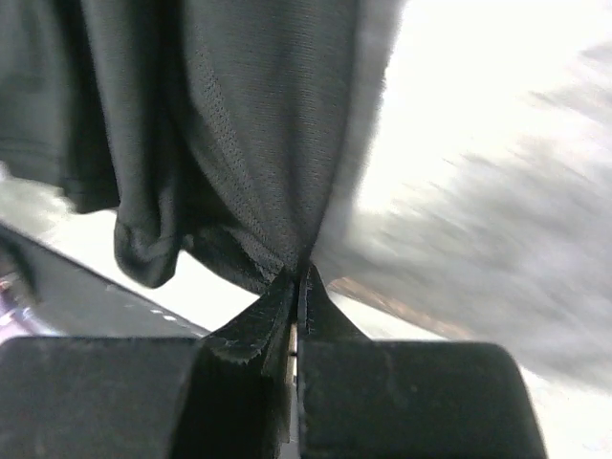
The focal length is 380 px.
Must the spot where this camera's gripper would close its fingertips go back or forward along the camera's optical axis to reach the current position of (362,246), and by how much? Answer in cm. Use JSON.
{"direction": "back", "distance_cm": 1.9}

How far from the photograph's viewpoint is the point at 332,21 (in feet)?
0.305

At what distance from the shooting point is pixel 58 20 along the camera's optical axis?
13.2cm

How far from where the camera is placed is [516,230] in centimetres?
10.2

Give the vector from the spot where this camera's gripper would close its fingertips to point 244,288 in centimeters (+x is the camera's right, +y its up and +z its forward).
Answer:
(-2.6, -0.9, 2.0)

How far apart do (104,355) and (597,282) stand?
0.376 feet

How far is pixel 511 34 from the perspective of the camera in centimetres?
7.9

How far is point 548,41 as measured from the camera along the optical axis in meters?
0.076

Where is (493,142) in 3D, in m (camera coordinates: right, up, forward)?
(0.044, 0.021, 0.092)

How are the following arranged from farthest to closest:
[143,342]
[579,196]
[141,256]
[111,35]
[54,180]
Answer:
1. [54,180]
2. [141,256]
3. [111,35]
4. [579,196]
5. [143,342]

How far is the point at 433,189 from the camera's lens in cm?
10.6

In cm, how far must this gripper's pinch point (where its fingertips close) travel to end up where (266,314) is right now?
5.6

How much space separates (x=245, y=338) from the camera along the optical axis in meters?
0.078

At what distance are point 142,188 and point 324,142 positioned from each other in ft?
0.248

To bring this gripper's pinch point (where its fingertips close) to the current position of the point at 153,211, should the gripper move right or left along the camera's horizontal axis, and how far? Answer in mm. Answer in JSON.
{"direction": "left", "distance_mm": 59}

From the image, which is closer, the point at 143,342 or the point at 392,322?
the point at 143,342

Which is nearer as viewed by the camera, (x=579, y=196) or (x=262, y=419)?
(x=262, y=419)

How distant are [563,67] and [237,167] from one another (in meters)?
0.096

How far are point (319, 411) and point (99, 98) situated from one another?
0.524 ft

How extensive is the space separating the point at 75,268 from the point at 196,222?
0.528 ft

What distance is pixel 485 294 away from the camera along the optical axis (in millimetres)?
117

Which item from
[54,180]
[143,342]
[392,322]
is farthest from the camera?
[54,180]

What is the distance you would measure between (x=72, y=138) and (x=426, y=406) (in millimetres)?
174

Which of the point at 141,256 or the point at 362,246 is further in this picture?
the point at 141,256

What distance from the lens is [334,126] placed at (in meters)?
0.108

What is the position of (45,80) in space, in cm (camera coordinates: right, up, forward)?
(-11.2, 6.1, 15.5)

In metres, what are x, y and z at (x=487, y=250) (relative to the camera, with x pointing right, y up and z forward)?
(0.050, -0.007, 0.109)
